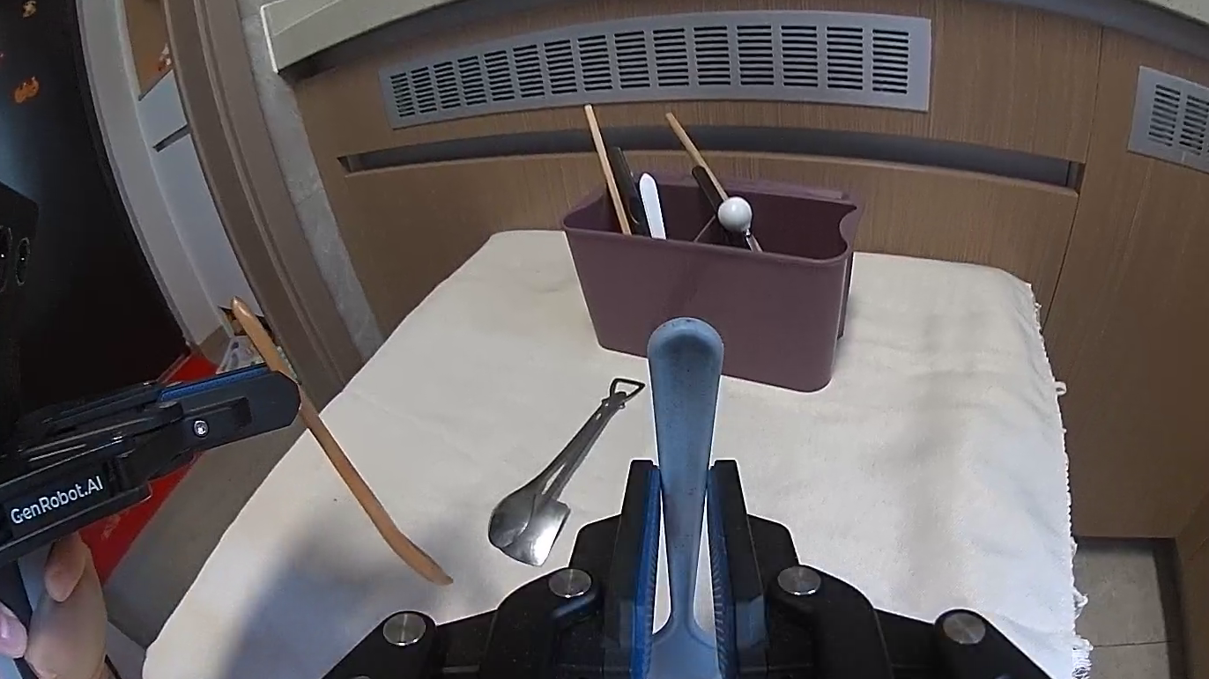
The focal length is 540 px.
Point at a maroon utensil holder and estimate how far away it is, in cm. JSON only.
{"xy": [775, 304], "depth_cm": 31.6}
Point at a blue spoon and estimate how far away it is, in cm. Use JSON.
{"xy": [673, 399], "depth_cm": 11.1}
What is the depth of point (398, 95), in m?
0.54
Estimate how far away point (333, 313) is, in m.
0.72
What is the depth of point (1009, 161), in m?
0.40
